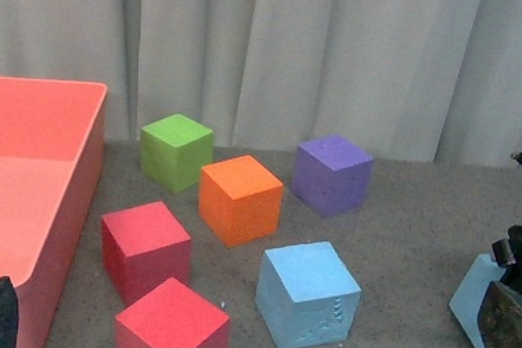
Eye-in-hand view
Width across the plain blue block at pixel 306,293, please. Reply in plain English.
The physical width of the plain blue block at pixel 306,293 comes out to 8.8 cm.
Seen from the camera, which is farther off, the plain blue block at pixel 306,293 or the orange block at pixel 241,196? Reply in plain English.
Given the plain blue block at pixel 306,293 and the orange block at pixel 241,196, the farther one from the lens is the orange block.
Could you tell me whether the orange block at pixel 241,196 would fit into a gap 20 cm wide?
Yes.
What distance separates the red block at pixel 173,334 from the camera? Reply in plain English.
The scene depth at the red block at pixel 173,334 is 38.0 cm.
